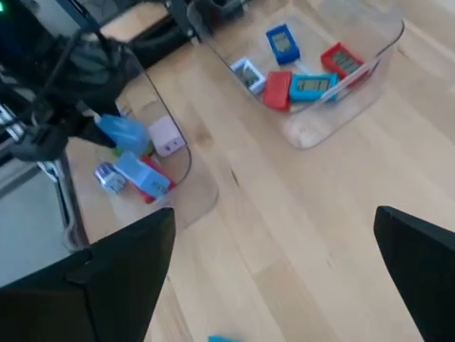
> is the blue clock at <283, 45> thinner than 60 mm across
yes
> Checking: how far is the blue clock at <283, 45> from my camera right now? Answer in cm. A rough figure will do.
Roughly 47 cm.
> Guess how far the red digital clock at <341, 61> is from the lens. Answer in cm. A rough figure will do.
It's 43 cm away.
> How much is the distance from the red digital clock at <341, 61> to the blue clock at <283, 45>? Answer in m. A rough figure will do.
Estimated: 0.09 m.
